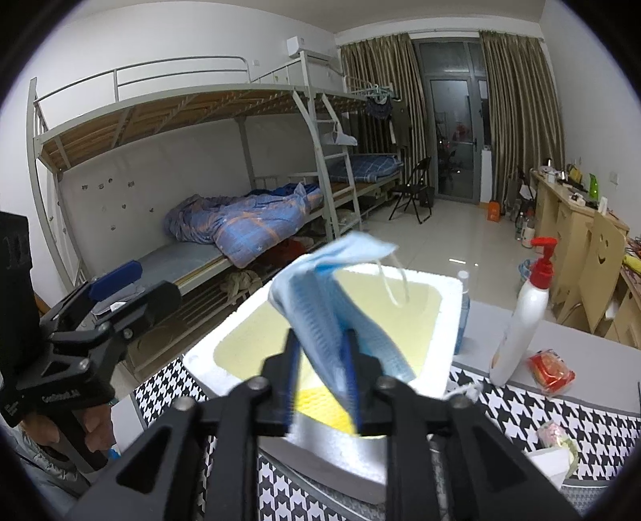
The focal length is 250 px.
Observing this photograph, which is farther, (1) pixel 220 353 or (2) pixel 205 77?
(2) pixel 205 77

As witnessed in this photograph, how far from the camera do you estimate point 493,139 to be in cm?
232.3

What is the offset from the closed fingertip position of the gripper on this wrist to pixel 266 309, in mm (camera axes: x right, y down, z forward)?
(-46, -6, 69)

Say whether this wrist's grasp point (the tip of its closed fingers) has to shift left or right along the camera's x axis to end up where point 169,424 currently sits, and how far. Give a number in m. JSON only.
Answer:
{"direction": "left", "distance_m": 0.045}

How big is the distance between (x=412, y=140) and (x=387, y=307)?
12.151ft

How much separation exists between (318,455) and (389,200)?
359.5 centimetres

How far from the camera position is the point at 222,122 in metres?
2.007

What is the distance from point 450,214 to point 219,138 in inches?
113.03

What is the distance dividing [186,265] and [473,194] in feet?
12.175

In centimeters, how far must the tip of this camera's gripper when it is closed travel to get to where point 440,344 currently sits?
8.2

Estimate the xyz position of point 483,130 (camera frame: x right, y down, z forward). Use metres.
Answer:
(2.301, -2.024, 2.469)

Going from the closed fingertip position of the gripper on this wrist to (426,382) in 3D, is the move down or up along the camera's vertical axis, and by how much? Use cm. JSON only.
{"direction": "down", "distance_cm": 2.7}

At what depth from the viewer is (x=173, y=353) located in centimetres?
134.3

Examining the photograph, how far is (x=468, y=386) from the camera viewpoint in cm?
25.7

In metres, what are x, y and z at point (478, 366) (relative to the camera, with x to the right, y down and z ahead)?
(0.224, 0.132, 0.280)

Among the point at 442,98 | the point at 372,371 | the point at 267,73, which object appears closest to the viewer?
the point at 372,371

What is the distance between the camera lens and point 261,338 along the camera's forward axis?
0.602 feet

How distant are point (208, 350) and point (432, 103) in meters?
3.999

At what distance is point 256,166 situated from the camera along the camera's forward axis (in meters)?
2.478

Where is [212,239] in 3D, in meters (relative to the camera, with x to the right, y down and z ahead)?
(-0.706, -0.218, 1.484)

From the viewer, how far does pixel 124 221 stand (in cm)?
153.1

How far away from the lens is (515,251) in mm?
1851

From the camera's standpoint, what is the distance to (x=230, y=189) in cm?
230.4

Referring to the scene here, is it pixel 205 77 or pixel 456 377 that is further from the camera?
pixel 205 77

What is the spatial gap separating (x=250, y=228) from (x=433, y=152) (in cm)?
314.7

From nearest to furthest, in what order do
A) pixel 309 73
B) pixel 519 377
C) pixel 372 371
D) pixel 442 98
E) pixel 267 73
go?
pixel 372 371 < pixel 519 377 < pixel 309 73 < pixel 267 73 < pixel 442 98

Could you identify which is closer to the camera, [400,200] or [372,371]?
[372,371]
